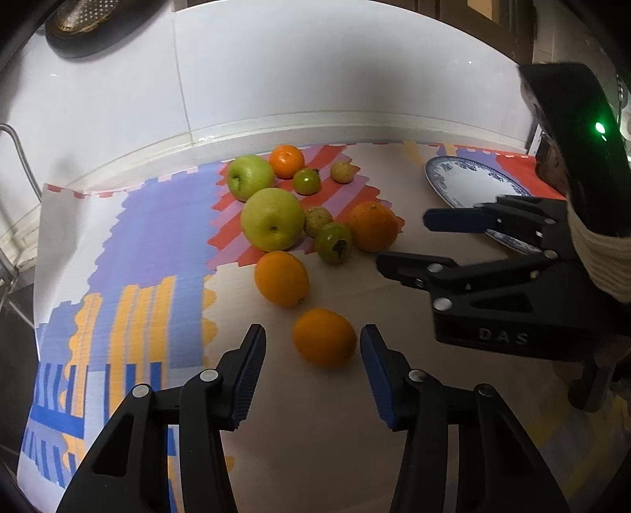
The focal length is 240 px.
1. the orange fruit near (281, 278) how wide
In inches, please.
About 1.3 inches.
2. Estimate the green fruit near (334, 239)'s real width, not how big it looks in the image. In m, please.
About 0.027 metres.
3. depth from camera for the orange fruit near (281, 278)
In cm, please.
About 14.4 centimetres.
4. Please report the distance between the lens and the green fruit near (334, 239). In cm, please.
About 16.8 centimetres.
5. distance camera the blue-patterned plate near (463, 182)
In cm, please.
About 27.5 centimetres.
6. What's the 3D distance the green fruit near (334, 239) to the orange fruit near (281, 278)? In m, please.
About 0.049 metres.
